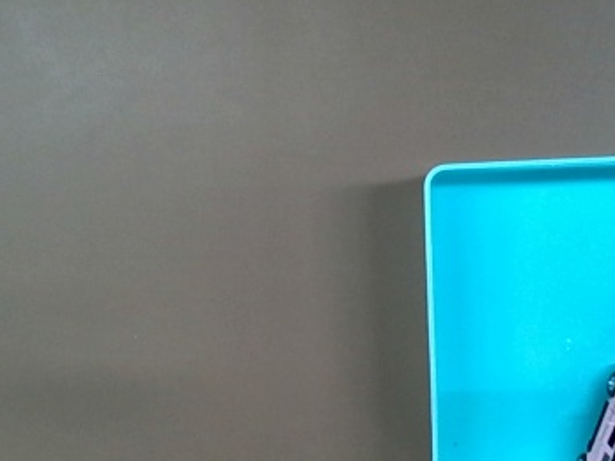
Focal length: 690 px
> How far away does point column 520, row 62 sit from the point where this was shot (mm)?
542 mm from the camera.
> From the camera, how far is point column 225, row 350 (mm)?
Point column 225, row 350 sits about 608 mm away.
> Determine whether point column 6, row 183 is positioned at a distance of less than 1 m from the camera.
Yep
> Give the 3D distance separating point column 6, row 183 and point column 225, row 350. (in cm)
roughly 24.0 cm
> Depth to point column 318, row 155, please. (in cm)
Its depth is about 57.4 cm.
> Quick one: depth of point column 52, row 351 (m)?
That's 0.631 m.
